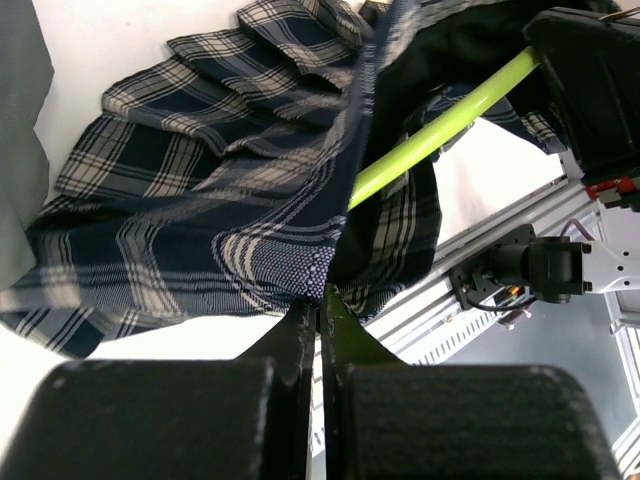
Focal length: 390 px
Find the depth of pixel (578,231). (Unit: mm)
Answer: It's 720 mm away.
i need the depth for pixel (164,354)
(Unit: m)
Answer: The camera is 0.417 m from pixel (164,354).
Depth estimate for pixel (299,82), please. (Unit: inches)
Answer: 17.7 in from the camera.
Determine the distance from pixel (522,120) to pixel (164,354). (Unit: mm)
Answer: It's about 394 mm.
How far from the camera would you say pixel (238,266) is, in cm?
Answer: It's 16.1 cm away.
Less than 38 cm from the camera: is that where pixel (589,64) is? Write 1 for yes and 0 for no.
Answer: 1
